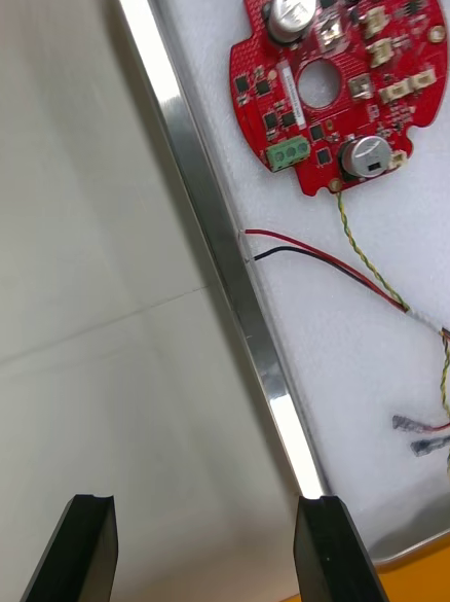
Report the depth value at the spot at pixel (x=163, y=249). Roughly is fine.

19 cm

What's the z-distance of the spot at pixel (x=8, y=379) from the camera? Roughly is fine.

19 cm

How much distance separates the camera from the spot at pixel (x=179, y=289)? Roughly is fine.

20 cm

Tell me the distance from the viewpoint to the spot at pixel (x=247, y=463). Roughly is fine.

23 cm

Depth to the spot at pixel (x=156, y=355), please. Roughly is fine.

20 cm

How far is the spot at pixel (x=354, y=206) from me, looking through this camera? Roughly is fine.

20 cm

